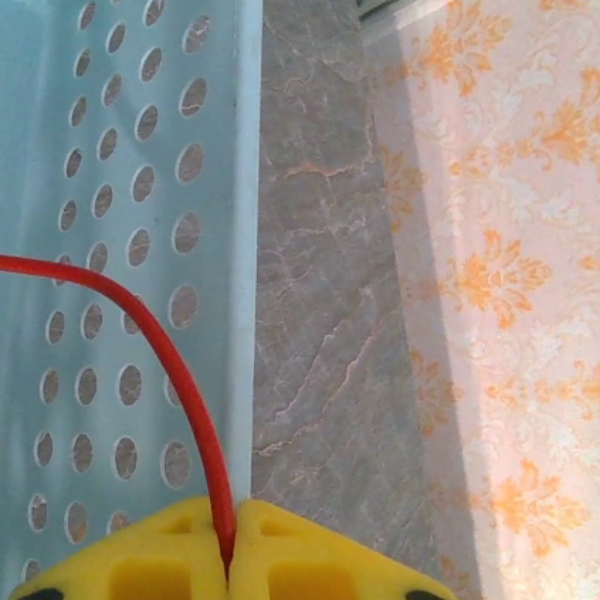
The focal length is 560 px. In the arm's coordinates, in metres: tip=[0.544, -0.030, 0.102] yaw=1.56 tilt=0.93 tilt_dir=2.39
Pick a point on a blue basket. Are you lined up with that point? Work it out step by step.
Blue basket: at (128, 268)
Where the gripper would land, going straight down: (40, 487)
Error right in the image ≈ -0.006 m, after correcting for the viewing angle (in raw pixels, the point is right of the landing spot)
Error up in the image ≈ 0.050 m
Image right, in the arm's axes = (cos(yaw), sin(yaw)) = (cos(1.56), sin(1.56)) = (0.011, 1.000)
Image up, in the arm's axes = (-sin(yaw), cos(yaw)) = (-1.000, 0.011)
Move = error right × image right + error up × image up = -0.006 × (0.011, 1.000) + 0.050 × (-1.000, 0.011) = (-0.050, -0.005) m
Goal = tip + move = (0.544, -0.030) + (-0.050, -0.005) = (0.494, -0.035) m
Distance to move = √((-0.050)² + (-0.005)²) = 0.050 m
Lined up (within 0.02 m)? 0.050 ≥ 0.02, so no
